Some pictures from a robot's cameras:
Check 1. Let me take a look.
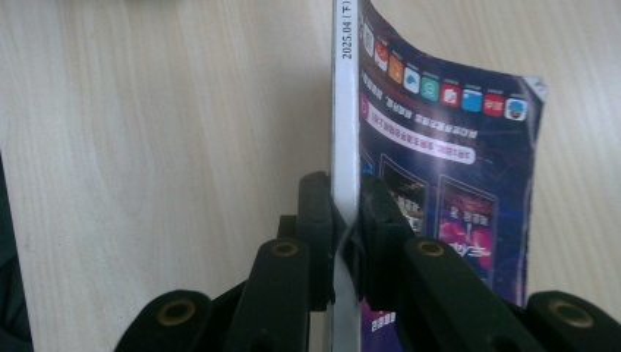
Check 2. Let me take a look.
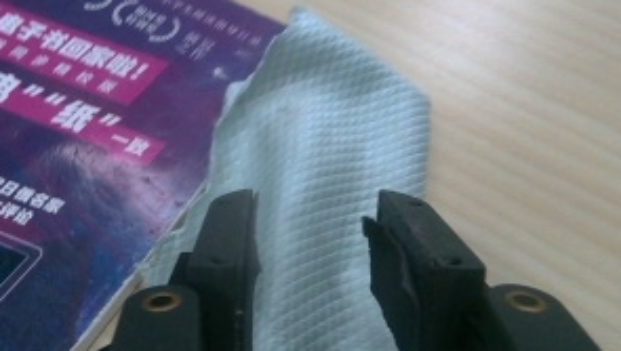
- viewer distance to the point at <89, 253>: 13 cm.
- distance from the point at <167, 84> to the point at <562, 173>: 15 cm.
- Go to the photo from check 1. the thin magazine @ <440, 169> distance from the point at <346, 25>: 12 cm.
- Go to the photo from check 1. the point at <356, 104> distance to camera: 10 cm.
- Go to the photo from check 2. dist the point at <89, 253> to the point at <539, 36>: 20 cm.
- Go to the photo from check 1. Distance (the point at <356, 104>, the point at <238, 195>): 11 cm.
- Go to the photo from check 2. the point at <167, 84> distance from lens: 16 cm.
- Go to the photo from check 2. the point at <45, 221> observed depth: 13 cm.
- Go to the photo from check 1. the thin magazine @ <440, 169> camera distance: 19 cm.
